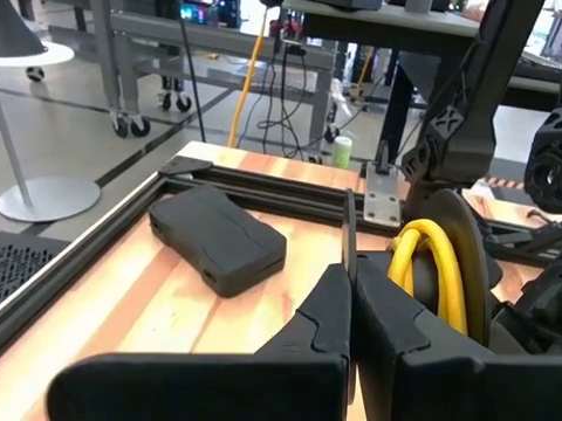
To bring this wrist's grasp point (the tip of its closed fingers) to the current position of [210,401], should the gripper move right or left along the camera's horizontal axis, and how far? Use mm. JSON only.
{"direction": "left", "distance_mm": 26}

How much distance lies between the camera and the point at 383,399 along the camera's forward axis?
68 millimetres

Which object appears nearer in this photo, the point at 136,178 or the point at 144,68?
the point at 136,178

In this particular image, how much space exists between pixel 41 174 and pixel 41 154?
24.1 centimetres

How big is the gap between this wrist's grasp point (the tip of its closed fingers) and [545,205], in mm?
236

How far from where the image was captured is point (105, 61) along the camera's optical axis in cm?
225.3

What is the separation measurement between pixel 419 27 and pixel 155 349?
72.1 centimetres

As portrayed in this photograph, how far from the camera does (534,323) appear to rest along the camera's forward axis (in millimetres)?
214

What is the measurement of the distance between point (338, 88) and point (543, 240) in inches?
77.39

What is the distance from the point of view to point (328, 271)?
3.75 inches

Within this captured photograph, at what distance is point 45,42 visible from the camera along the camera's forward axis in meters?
1.544

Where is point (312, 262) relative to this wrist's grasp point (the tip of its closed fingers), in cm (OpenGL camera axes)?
(1.9, -4.2, -34.6)

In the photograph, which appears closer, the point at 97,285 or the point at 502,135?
the point at 97,285

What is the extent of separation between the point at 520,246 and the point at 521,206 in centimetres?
17.3

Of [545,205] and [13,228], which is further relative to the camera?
[13,228]

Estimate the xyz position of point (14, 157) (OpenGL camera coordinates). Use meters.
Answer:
(-1.082, 0.217, -1.637)

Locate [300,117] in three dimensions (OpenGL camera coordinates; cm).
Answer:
(12.5, 57.5, -235.3)

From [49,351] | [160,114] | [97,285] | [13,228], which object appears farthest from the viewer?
[160,114]

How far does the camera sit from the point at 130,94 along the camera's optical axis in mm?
2377

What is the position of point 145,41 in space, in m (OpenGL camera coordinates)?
(-0.807, 1.018, -2.357)

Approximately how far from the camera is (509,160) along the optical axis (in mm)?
2748

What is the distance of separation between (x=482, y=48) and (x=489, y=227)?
0.255m

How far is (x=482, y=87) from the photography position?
0.379 meters

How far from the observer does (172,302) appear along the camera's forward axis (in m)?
0.388

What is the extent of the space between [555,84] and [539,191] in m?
0.652

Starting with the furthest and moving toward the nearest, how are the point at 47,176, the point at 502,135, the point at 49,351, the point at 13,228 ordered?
the point at 502,135
the point at 47,176
the point at 13,228
the point at 49,351

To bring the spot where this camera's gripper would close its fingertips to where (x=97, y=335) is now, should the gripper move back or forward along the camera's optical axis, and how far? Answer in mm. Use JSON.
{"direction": "forward", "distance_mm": 241}
